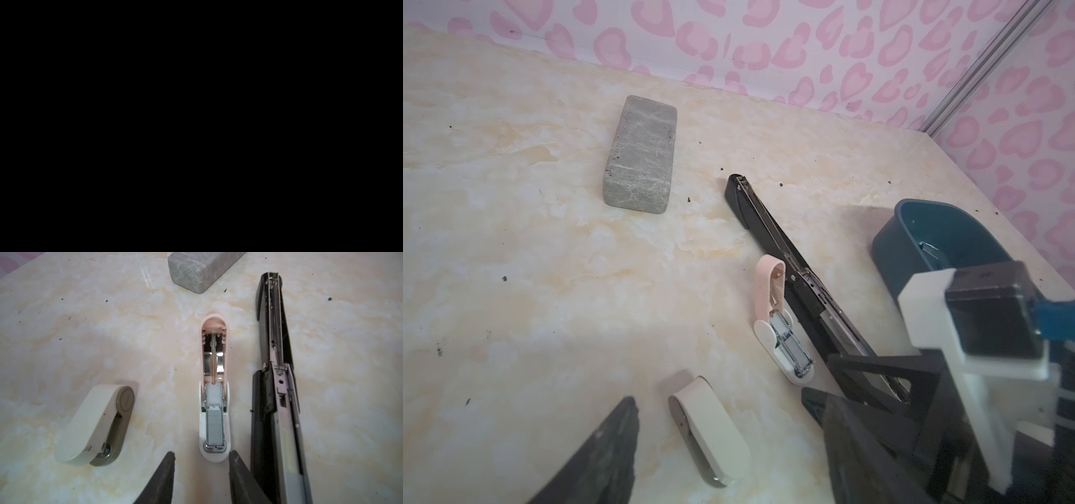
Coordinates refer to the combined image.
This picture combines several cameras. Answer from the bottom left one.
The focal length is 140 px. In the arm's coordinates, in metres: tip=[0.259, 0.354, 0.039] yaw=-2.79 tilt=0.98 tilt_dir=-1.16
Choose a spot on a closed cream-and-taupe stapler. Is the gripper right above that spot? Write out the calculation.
Closed cream-and-taupe stapler: at (96, 424)
Spot straight below the gripper: (201, 459)
Error right in the picture ≈ -0.075 m
Error up in the picture ≈ 0.021 m
Picture right, in the arm's axes = (cos(yaw), sin(yaw)) = (cos(-2.79), sin(-2.79)) = (-0.939, -0.344)
Picture up, in the arm's axes = (-sin(yaw), cos(yaw)) = (0.344, -0.939)
Move = error right × picture right + error up × picture up = -0.075 × (-0.939, -0.344) + 0.021 × (0.344, -0.939) = (0.078, 0.006) m
New position = tip + move = (0.259, 0.354) + (0.078, 0.006) = (0.337, 0.360) m
Length of the move = √(0.078² + 0.006²) = 0.078 m
Lined up (within 0.02 m)? 0.078 ≥ 0.02, so no
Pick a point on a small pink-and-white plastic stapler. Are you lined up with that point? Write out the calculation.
Small pink-and-white plastic stapler: at (214, 404)
Spot straight below the gripper: (201, 459)
Error right in the picture ≈ 0.013 m
Error up in the picture ≈ 0.039 m
Picture right, in the arm's axes = (cos(yaw), sin(yaw)) = (cos(-2.79), sin(-2.79)) = (-0.939, -0.344)
Picture up, in the arm's axes = (-sin(yaw), cos(yaw)) = (0.344, -0.939)
Move = error right × picture right + error up × picture up = 0.013 × (-0.939, -0.344) + 0.039 × (0.344, -0.939) = (0.001, -0.041) m
New position = tip + move = (0.259, 0.354) + (0.001, -0.041) = (0.260, 0.313) m
Length of the move = √(0.001² + (-0.041)²) = 0.041 m
Lined up (within 0.02 m)? 0.041 ≥ 0.02, so no
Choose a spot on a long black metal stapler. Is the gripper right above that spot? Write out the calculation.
Long black metal stapler: at (277, 382)
Spot straight below the gripper: (201, 459)
Error right in the picture ≈ 0.066 m
Error up in the picture ≈ 0.052 m
Picture right, in the arm's axes = (cos(yaw), sin(yaw)) = (cos(-2.79), sin(-2.79)) = (-0.939, -0.344)
Picture up, in the arm's axes = (-sin(yaw), cos(yaw)) = (0.344, -0.939)
Move = error right × picture right + error up × picture up = 0.066 × (-0.939, -0.344) + 0.052 × (0.344, -0.939) = (-0.044, -0.072) m
New position = tip + move = (0.259, 0.354) + (-0.044, -0.072) = (0.215, 0.282) m
Length of the move = √((-0.044)² + (-0.072)²) = 0.084 m
Lined up (within 0.02 m)? 0.084 ≥ 0.02, so no
